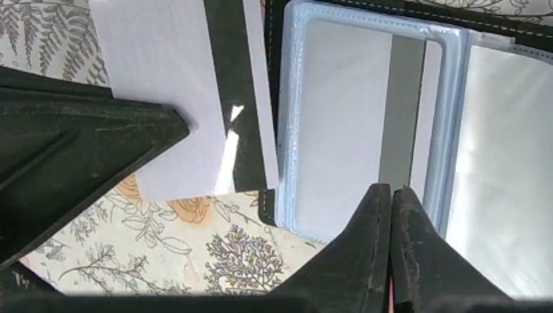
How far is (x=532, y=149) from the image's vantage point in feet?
0.565

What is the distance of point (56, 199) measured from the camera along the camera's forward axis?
8.90 inches

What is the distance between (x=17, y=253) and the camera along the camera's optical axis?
225 millimetres

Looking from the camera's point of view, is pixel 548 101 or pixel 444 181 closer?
pixel 548 101

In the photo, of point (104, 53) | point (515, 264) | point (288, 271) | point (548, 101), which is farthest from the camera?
point (288, 271)

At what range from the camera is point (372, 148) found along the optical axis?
0.211 metres

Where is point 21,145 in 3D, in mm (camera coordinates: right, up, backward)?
(-84, 4, -215)

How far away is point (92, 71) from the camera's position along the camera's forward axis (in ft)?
1.037

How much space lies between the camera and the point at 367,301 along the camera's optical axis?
3.00 inches

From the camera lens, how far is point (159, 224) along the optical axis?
316mm

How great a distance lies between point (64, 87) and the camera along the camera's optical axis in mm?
217

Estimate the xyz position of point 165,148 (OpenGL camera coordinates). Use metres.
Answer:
(-0.039, 0.003, -0.222)

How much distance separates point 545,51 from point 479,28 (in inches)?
1.00

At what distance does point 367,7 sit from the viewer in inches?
7.98

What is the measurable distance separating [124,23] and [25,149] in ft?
0.182

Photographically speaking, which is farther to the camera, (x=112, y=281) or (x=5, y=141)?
(x=112, y=281)

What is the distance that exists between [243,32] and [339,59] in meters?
0.035

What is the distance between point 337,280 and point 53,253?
333mm

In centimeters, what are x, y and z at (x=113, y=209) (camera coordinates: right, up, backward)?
(-8.5, -2.8, -33.6)

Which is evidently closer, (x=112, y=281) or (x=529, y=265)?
(x=529, y=265)

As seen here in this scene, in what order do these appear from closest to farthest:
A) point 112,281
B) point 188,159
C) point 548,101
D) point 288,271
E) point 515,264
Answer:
point 548,101 → point 515,264 → point 188,159 → point 288,271 → point 112,281

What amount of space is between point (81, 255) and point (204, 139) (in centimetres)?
17.6

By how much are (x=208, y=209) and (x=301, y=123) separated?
0.085 meters
